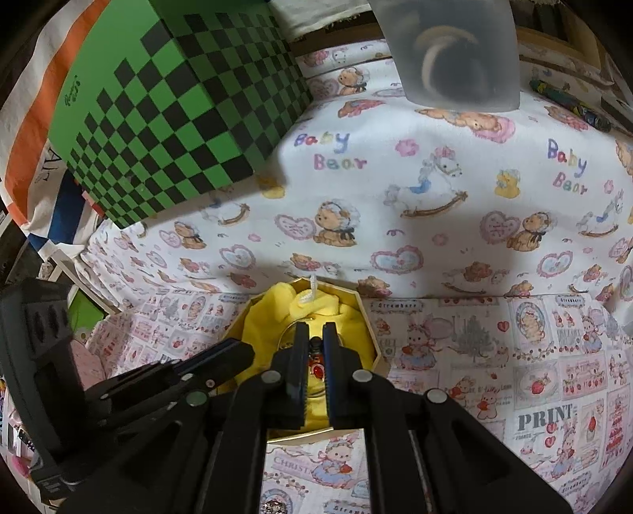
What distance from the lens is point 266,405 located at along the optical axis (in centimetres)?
6.9

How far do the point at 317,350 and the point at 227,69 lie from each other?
14.4 centimetres

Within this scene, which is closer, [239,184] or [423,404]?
[423,404]

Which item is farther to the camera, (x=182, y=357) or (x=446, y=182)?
(x=182, y=357)

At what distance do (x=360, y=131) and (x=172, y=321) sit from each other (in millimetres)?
306

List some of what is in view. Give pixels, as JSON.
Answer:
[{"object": "cloudy plastic cup", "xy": [455, 55]}]

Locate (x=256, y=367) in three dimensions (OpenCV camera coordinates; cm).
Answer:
(-4.5, 7.9, 17.3)

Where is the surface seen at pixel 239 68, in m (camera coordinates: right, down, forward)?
(-0.038, -0.100, 0.088)

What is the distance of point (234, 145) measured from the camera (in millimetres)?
93

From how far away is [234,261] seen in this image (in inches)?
8.27

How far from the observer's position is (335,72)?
15.5 cm

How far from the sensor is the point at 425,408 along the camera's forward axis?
6.2cm

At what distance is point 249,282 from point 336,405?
0.186 m

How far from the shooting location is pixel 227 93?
0.273ft

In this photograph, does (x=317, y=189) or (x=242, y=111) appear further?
(x=317, y=189)

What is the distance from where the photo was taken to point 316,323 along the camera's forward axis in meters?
0.183

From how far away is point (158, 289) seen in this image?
1.104 ft

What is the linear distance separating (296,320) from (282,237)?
0.218ft
